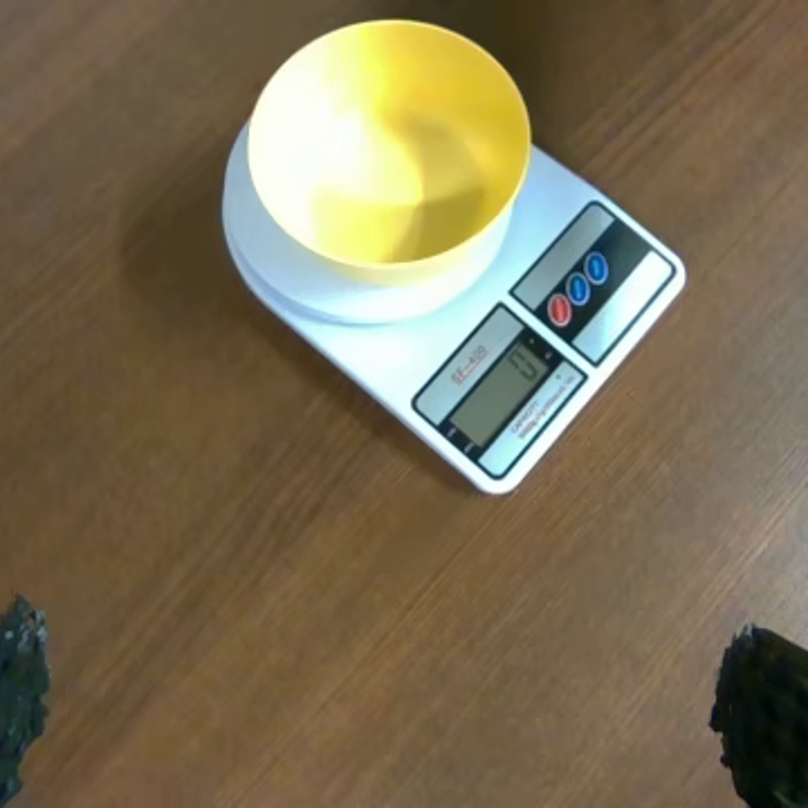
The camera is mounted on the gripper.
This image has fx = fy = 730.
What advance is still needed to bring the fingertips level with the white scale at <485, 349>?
About 0.254 metres, forward only.
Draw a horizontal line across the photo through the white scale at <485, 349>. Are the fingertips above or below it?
In the photo, the fingertips are below the white scale at <485, 349>.
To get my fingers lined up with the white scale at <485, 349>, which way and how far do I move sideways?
0.044 metres right or so.
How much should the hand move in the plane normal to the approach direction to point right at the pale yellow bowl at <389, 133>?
You'd move 0.002 metres left and 0.035 metres up.
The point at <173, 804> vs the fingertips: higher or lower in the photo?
In the photo, the point at <173, 804> appears lower than the fingertips.
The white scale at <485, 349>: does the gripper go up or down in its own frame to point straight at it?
Go down.
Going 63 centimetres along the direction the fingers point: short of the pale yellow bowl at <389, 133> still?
no
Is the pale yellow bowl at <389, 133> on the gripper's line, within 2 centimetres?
no
